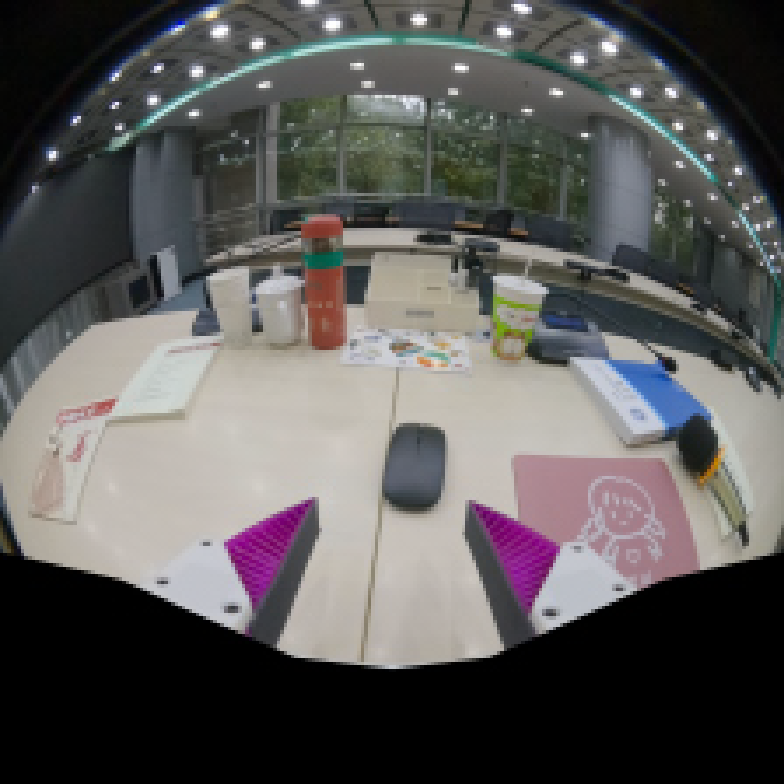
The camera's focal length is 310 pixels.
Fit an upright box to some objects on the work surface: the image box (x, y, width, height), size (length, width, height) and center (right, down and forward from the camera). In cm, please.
black computer mouse: [382, 424, 62, 87]; [9.5, 5.4, 2.4]; [2.3, 7.5, 30.0] cm

